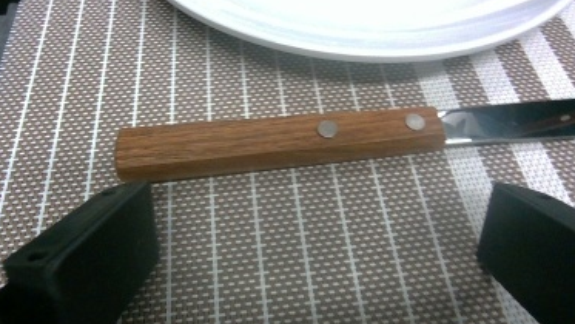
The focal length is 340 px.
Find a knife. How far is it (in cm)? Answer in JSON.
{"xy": [201, 148], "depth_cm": 9.6}
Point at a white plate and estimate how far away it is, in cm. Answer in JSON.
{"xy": [376, 30], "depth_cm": 12.0}
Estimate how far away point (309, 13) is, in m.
0.132
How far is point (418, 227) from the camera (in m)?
0.099
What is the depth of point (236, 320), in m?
0.088
